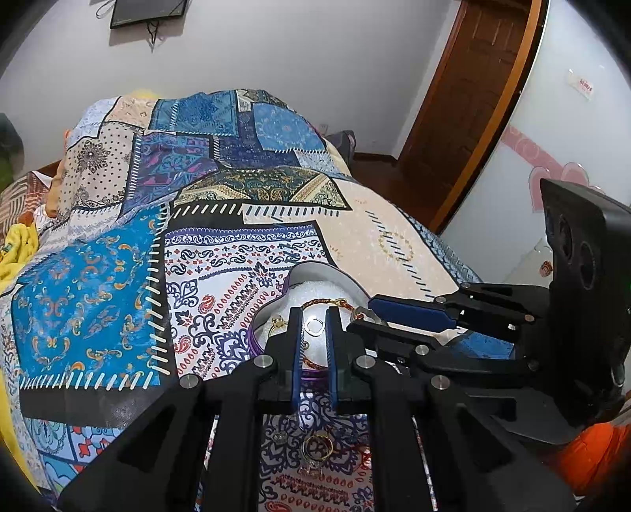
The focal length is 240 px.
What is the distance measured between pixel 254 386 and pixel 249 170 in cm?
30.6

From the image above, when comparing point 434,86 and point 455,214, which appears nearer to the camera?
point 455,214

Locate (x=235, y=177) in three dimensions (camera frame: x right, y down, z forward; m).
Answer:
(-0.103, -0.098, 0.288)

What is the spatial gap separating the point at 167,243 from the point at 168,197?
0.499 ft

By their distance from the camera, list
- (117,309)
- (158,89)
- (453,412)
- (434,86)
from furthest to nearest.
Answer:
(434,86) → (158,89) → (117,309) → (453,412)

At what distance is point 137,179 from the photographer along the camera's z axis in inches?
14.52

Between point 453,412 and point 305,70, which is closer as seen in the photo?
point 453,412

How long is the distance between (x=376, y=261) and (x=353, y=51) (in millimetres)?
1621

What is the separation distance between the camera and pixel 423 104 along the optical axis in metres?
1.628

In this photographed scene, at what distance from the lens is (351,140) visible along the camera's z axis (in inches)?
58.78

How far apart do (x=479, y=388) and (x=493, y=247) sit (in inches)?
44.15

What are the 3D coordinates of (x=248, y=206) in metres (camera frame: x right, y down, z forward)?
(-0.075, -0.052, 0.258)

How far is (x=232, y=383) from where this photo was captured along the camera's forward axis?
0.066m

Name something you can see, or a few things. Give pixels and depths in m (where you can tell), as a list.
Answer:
- wooden door (469, 102): 1.231 m
- gold ring (318, 447)
- small silver ring (314, 326)

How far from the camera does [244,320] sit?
175 mm

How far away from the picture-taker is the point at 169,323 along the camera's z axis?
158mm

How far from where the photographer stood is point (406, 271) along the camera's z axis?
0.282 meters

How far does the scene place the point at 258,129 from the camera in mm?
598
